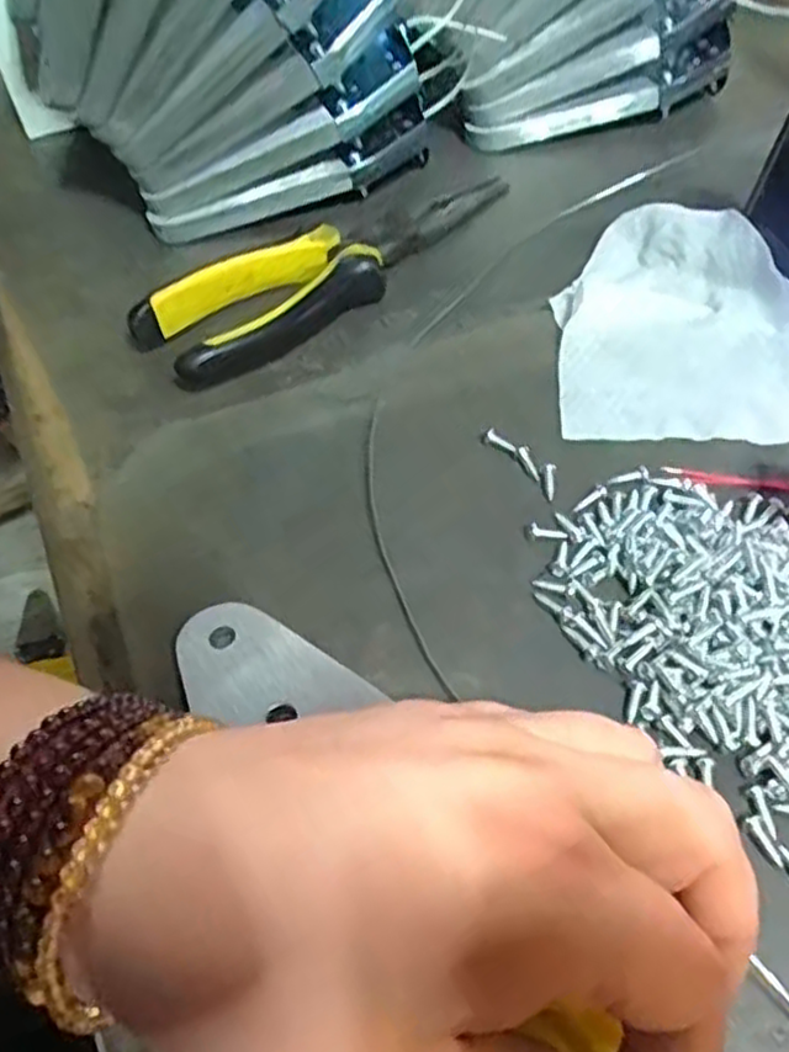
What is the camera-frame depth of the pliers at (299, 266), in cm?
36.5
